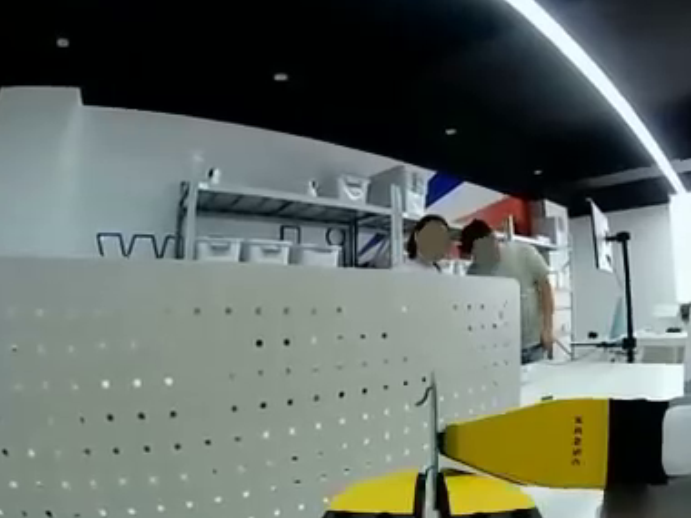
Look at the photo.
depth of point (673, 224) roughly 3.929 m
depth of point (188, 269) roughly 0.280 m
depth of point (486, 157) roughly 3.816 m
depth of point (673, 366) roughly 1.234 m
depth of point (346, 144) roughly 3.435 m
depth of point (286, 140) roughly 3.103 m
